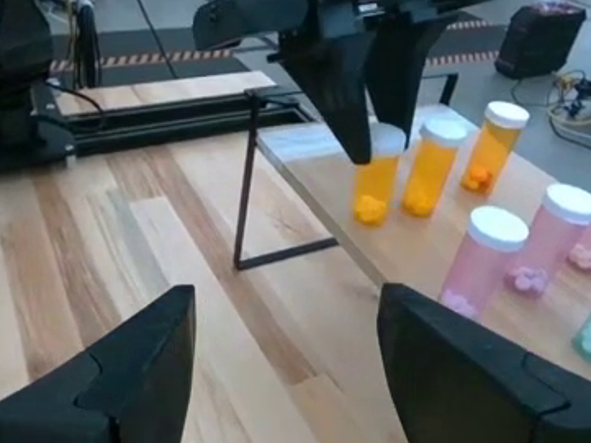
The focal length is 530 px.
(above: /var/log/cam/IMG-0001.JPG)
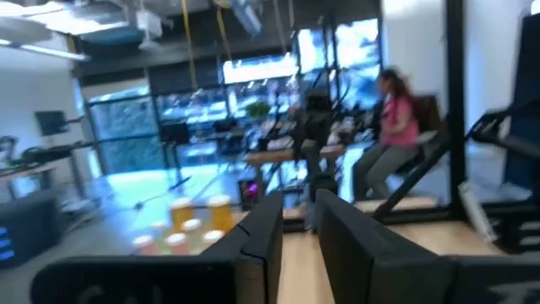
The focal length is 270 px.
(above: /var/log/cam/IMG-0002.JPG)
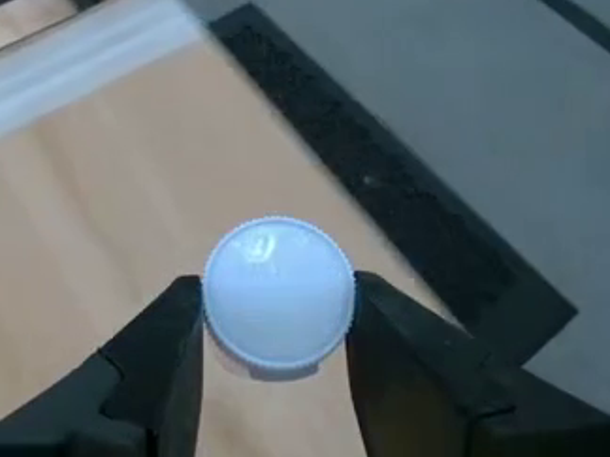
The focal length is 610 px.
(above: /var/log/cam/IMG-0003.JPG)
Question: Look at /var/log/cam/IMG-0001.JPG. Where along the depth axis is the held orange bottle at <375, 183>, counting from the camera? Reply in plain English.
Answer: Somewhere near 328 mm.

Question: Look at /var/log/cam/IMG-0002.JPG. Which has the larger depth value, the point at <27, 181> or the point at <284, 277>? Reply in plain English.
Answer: The point at <27, 181> is further.

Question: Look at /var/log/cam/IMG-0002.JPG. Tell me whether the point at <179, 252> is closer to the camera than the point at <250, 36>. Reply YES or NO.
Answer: YES.

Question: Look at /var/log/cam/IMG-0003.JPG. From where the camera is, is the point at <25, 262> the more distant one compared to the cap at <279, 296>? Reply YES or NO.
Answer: YES.

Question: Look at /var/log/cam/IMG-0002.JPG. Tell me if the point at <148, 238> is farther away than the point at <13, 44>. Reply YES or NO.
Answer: NO.

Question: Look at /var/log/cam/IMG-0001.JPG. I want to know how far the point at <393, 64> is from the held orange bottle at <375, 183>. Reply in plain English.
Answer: Roughly 70 mm in a straight line.

